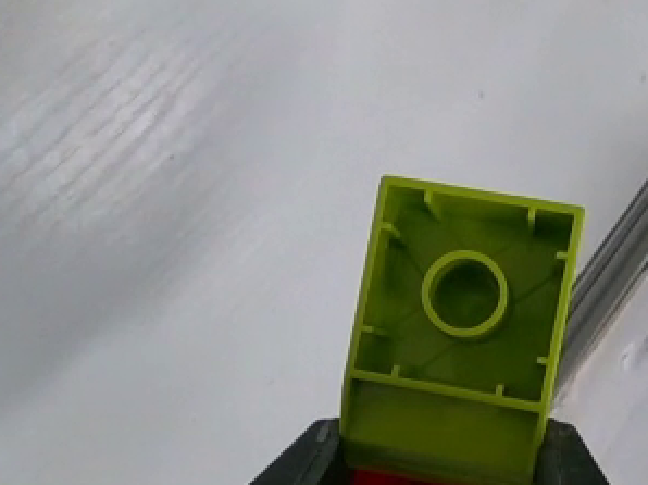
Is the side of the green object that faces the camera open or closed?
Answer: It is open, so its hollow inside can be seen.
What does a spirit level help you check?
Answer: It helps you check whether a surface is perfectly horizontal or vertical.
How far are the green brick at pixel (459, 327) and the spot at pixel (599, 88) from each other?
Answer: Approx. 0.311 m.
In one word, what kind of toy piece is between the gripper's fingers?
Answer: Brick
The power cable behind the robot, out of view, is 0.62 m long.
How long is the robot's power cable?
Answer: 0.62 m
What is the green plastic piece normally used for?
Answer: It is normally joined to matching pieces to build toy models.
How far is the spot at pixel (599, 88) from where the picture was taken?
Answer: Approx. 0.411 m.
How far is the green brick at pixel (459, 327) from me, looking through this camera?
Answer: Approx. 0.134 m.
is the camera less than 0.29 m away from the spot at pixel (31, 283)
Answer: Yes.
